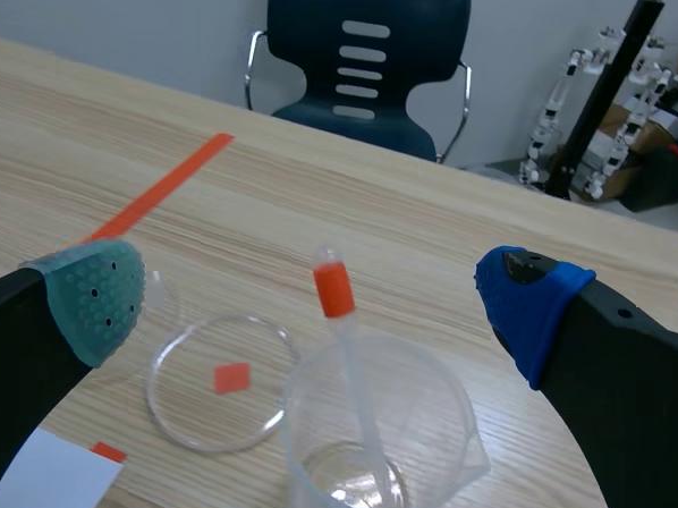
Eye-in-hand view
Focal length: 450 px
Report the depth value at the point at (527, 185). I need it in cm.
176.7
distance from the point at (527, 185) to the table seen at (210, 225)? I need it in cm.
165.9
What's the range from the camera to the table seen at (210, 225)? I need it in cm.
38.0
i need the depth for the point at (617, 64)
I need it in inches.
56.5
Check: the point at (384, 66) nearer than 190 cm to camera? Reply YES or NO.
YES
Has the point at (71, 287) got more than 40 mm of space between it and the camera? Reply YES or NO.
YES
